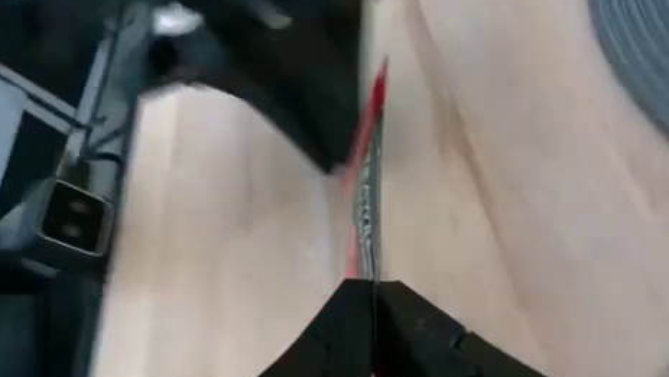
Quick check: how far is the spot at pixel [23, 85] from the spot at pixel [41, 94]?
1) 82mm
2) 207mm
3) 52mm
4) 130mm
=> 1) 82mm
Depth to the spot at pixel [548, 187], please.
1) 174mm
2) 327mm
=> 1) 174mm
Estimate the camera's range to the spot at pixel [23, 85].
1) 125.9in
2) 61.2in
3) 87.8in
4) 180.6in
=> 3) 87.8in
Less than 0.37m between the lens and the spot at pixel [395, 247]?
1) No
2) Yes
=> 2) Yes
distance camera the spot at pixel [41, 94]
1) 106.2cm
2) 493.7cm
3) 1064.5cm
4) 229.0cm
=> 4) 229.0cm
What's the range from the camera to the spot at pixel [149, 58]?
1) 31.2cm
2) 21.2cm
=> 2) 21.2cm
